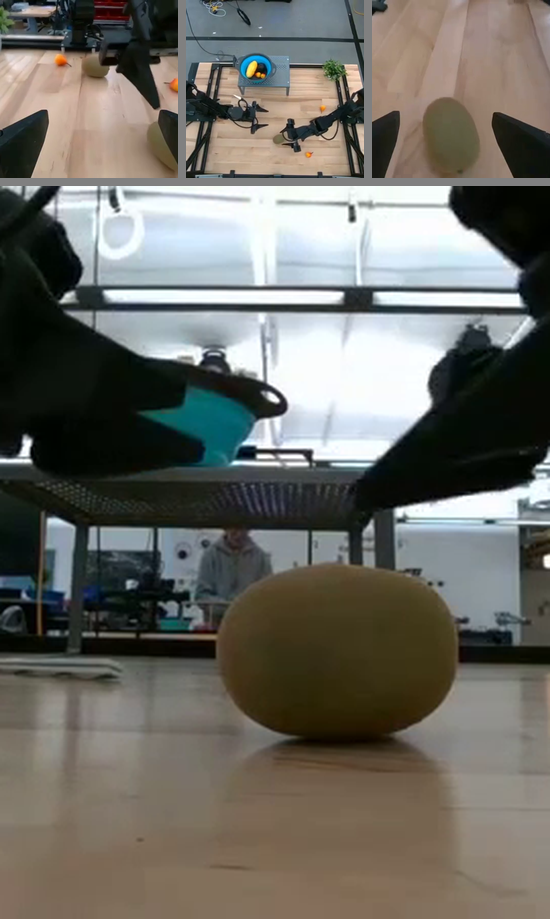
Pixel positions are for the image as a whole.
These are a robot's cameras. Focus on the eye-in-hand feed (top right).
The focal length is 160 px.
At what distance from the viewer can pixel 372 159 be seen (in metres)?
0.063

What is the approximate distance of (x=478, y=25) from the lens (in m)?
0.329

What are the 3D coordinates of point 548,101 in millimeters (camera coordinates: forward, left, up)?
(231, -114, -17)

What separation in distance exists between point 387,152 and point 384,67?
0.180m

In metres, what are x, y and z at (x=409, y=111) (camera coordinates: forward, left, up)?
(0.191, 0.064, -0.028)

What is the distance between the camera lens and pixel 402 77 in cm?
22.2

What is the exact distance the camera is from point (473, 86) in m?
0.230

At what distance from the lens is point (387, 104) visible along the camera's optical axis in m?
0.192

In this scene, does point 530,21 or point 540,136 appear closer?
point 540,136

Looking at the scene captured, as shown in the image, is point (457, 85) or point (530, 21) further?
point (530, 21)

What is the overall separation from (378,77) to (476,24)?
218 mm

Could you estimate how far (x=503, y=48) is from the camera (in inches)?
11.49

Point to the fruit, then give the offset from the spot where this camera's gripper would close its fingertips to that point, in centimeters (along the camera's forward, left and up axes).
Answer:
(451, 134), offset (2.5, 0.0, -1.9)

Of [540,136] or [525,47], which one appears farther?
[525,47]

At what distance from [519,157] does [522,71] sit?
0.650 ft

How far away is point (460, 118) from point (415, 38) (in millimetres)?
196

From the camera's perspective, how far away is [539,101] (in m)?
0.230

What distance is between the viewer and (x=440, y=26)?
31.3cm
